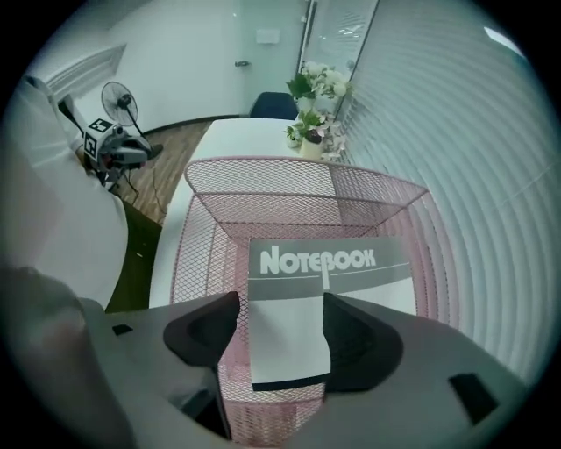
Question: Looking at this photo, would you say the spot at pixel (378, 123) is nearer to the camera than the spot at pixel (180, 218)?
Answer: Yes.

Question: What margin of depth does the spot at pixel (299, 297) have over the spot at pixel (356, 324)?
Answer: About 6.5 cm.

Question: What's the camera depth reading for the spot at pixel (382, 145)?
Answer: About 25.3 cm.

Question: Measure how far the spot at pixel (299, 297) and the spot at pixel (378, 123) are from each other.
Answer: About 43.6 cm.

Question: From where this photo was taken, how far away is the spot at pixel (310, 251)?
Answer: About 13.0 cm.

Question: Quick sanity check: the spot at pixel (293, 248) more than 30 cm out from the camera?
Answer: No.

